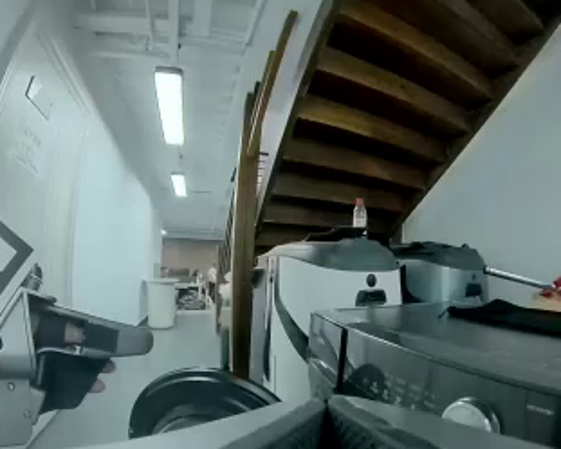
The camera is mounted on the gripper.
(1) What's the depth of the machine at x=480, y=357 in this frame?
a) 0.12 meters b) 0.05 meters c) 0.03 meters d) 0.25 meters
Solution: d
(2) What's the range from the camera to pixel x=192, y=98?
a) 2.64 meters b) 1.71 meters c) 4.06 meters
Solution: a
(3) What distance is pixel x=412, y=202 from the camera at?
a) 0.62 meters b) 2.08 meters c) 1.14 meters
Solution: b
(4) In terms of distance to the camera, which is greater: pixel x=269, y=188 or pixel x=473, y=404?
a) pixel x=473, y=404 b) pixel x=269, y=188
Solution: b
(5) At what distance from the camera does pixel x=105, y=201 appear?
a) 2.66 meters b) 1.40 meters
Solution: a
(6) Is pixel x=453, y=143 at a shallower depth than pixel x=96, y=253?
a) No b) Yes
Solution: b
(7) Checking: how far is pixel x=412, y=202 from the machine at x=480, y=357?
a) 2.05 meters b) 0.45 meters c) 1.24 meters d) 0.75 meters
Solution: a
